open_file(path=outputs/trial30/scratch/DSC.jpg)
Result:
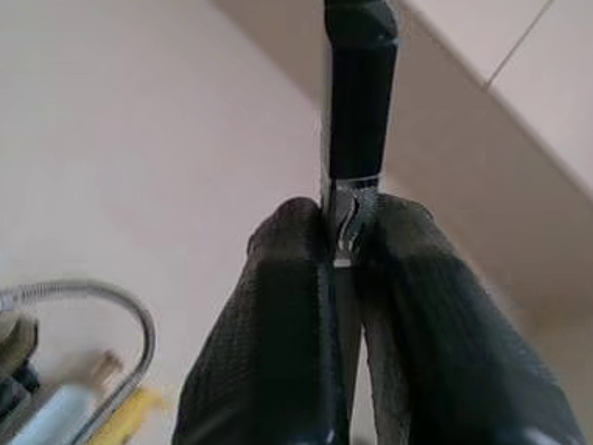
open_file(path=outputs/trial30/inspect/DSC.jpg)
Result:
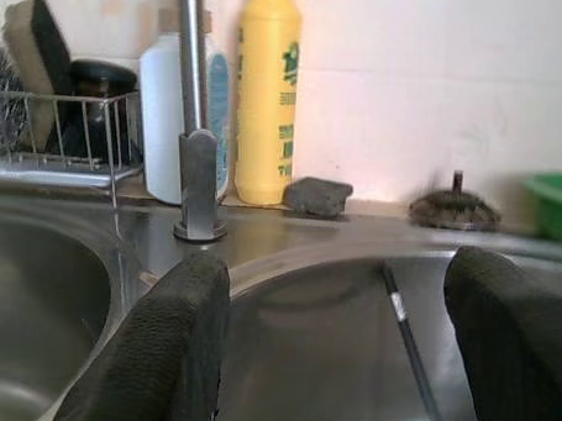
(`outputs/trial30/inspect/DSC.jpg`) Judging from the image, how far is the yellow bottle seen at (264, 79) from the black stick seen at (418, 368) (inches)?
About 9.7 in.
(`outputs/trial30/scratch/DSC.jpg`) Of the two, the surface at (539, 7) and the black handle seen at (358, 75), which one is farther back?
The surface at (539, 7) is the farther one.
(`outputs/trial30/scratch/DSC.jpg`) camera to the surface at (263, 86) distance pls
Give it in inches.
Looks like 42.1 in.
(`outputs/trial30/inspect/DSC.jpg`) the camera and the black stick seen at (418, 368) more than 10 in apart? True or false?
True.
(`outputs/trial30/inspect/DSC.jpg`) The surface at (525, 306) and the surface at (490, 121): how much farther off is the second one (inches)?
The surface at (490, 121) is farther by 14.5 in.
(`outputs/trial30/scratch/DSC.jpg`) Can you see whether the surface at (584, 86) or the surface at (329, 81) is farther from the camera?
The surface at (584, 86) is further away.
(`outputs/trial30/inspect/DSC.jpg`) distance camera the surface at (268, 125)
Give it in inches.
16.2 in or so.
